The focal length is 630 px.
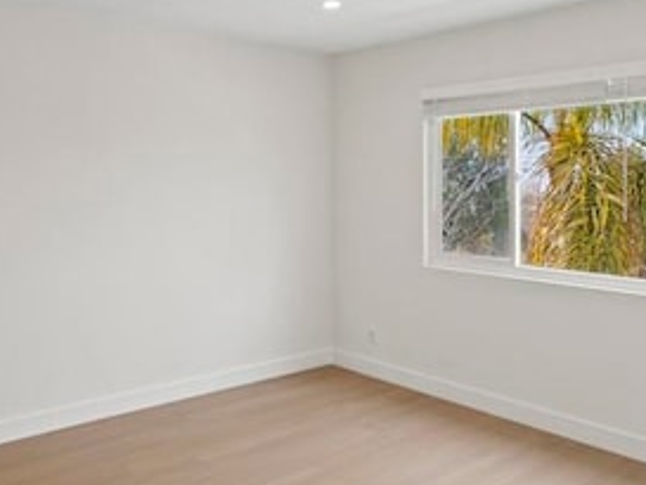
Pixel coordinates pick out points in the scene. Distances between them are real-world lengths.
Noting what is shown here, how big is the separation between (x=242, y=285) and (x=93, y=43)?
1943mm

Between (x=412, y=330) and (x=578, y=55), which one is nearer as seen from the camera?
(x=578, y=55)

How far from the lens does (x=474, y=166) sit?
441 cm

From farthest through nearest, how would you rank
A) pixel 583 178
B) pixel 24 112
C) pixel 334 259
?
pixel 334 259, pixel 583 178, pixel 24 112

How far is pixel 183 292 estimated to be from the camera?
421cm

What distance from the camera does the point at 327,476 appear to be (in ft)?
10.7

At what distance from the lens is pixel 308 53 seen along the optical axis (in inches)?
189

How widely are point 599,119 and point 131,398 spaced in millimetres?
3284

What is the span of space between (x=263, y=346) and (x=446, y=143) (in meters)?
1.97

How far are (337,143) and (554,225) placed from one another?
5.76 ft

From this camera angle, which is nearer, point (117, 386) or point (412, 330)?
point (117, 386)

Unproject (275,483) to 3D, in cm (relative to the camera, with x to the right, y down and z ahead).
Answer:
(-25, 114, 315)

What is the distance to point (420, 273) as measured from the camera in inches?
180

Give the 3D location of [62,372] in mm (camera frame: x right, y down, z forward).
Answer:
(-1560, 761, 3673)

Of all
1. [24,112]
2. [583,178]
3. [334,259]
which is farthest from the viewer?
[334,259]

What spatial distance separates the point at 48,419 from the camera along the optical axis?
361cm

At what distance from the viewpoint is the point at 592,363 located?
3762 mm

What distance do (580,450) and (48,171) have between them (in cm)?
333

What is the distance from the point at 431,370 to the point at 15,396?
267 centimetres

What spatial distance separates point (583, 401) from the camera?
3.81m

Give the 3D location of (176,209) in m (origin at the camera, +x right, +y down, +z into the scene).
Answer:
(-1.00, -0.23, 4.13)

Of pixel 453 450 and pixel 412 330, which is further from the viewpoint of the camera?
pixel 412 330

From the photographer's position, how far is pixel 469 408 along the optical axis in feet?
14.1
